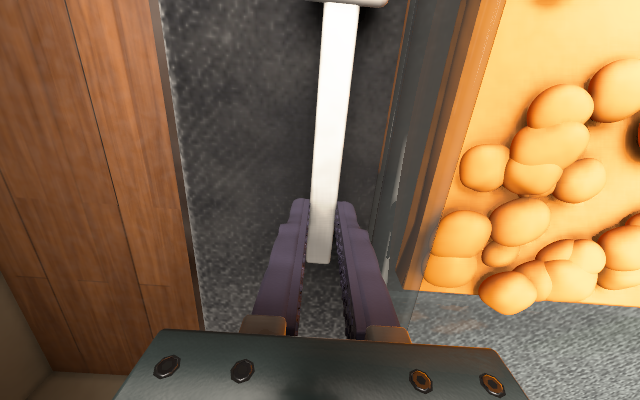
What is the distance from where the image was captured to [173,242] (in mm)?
1054

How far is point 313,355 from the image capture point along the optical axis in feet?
0.178

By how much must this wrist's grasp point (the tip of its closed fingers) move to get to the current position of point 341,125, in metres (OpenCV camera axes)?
(0.011, -0.051, -0.027)

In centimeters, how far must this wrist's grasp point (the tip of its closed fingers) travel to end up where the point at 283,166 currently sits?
4.2

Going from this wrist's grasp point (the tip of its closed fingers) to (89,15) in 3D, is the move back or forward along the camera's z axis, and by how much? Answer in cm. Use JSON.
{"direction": "forward", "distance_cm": 57.7}

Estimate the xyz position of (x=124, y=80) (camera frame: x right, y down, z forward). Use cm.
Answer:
(-64.9, -39.7, 81.3)

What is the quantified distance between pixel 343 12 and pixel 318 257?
0.479 feet

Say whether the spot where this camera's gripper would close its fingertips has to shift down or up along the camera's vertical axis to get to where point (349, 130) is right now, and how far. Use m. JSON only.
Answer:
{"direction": "up", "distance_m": 0.054}

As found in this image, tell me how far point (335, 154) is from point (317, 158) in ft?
0.037

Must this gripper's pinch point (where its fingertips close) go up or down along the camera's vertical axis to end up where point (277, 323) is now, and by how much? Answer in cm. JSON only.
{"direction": "down", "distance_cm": 2.7}

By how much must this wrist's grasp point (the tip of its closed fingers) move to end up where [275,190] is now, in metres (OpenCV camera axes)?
(-0.034, -0.015, 0.011)

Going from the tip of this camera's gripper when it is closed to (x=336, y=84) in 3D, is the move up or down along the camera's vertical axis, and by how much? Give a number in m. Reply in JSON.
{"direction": "up", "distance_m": 0.070}

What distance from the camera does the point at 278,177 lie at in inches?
6.89

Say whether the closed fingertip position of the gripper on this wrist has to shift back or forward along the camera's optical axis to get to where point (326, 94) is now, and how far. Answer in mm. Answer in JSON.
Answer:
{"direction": "back", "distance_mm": 33}

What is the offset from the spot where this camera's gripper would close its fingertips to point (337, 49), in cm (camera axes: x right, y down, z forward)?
(0.7, -8.6, -4.1)

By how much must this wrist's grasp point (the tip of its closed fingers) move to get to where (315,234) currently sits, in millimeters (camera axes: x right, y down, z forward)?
(-5, 16, 2)

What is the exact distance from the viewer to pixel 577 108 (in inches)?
4.47

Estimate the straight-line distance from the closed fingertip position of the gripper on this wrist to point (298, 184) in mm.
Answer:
27

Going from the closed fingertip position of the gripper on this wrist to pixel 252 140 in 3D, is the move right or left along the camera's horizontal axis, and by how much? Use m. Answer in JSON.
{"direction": "left", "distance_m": 0.047}
